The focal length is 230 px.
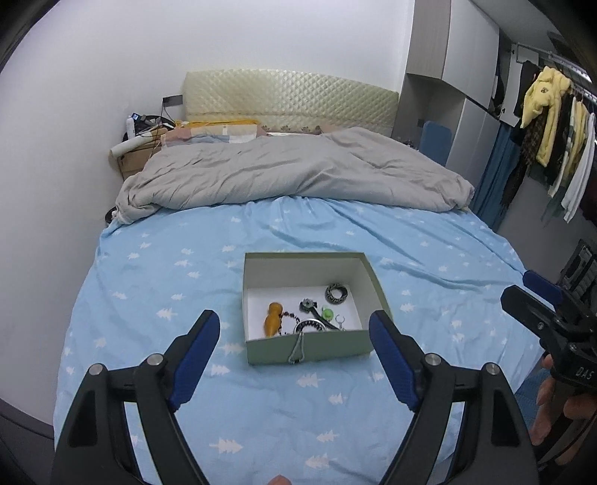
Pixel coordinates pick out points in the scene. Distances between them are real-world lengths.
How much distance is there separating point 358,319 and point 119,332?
51.2 cm

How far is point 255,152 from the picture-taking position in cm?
103.9

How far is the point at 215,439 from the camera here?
0.831 ft

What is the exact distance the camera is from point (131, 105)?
1.147m

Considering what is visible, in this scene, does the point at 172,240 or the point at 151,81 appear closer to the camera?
the point at 172,240

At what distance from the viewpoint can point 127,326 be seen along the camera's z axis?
1.216 ft

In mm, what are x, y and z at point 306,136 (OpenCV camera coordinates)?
(78, -708, 1301)

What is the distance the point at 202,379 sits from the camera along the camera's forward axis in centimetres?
33.2

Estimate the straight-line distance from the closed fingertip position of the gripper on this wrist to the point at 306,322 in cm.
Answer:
33.7

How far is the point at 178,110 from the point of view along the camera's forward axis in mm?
1402

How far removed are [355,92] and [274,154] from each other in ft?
3.720

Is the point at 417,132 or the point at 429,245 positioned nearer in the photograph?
the point at 429,245

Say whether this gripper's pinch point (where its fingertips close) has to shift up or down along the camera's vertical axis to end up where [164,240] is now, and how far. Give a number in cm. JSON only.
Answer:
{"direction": "up", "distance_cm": 6.5}

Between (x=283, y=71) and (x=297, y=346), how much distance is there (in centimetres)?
179.3

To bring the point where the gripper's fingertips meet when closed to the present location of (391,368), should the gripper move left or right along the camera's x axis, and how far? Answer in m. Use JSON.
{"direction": "right", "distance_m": 0.043}

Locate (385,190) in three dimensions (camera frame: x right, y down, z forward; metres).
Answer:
(0.363, -0.239, 0.844)

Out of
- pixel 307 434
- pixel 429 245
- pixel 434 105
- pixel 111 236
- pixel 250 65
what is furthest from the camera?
pixel 434 105

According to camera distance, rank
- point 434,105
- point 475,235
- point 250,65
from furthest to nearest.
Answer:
point 434,105
point 250,65
point 475,235

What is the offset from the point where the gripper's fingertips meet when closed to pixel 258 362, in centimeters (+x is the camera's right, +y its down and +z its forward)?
(-6.0, 15.8, 23.0)

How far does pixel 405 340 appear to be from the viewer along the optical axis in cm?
8.5

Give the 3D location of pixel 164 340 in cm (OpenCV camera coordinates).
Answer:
(-25.1, 17.3, 37.2)

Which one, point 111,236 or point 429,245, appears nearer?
point 111,236

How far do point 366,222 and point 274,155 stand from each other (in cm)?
56.5

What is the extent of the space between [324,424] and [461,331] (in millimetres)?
411

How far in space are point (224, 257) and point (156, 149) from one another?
1179mm

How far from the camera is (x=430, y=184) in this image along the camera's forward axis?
939 millimetres

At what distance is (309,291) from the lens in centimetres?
50.8
